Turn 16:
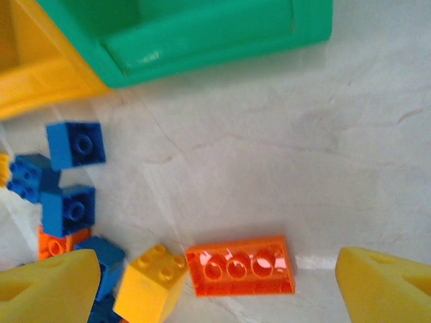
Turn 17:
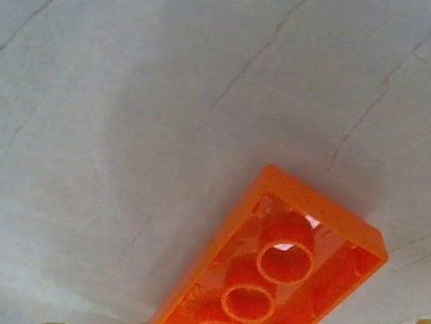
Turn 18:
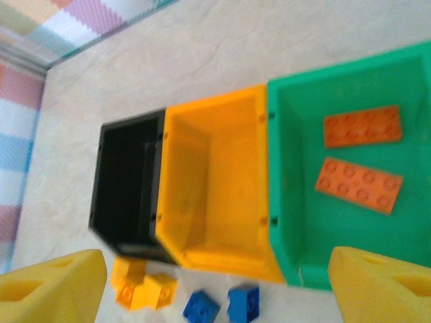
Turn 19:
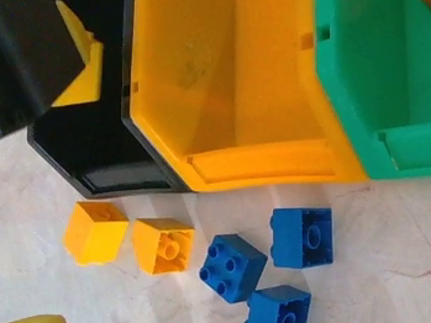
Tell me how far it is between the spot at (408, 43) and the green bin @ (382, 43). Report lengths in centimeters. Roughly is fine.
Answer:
Around 3 cm.
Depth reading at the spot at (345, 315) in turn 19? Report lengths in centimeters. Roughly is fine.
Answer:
Around 26 cm.
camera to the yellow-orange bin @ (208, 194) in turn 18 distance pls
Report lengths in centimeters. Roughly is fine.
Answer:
Around 34 cm.
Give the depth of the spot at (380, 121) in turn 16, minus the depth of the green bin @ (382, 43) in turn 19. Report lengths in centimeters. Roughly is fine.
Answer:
-8 cm.
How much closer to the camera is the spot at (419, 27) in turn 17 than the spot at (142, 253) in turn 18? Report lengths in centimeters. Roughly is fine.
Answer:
26 cm.
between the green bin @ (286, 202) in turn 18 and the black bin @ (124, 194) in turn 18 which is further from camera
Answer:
The black bin.
